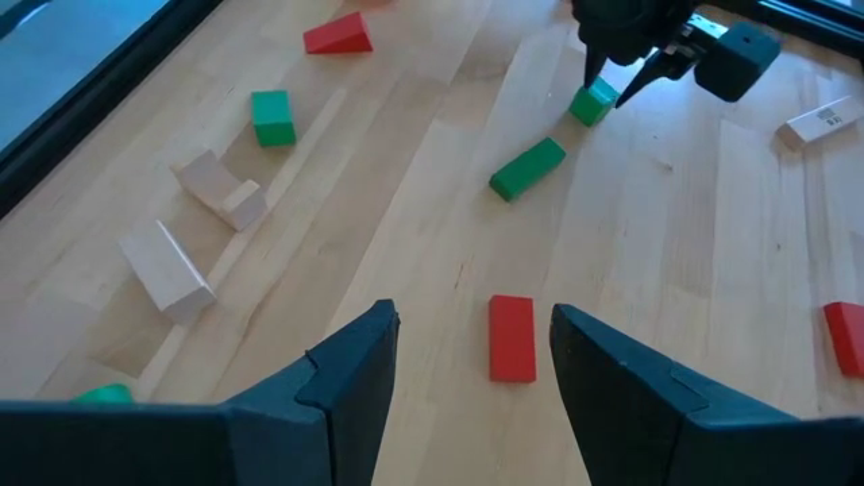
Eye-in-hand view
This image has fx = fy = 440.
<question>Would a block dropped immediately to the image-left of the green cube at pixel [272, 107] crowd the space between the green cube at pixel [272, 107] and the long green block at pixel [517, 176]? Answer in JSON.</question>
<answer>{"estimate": "no"}</answer>
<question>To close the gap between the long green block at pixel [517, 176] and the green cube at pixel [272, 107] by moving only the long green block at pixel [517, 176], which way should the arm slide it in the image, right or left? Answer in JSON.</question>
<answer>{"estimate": "left"}</answer>
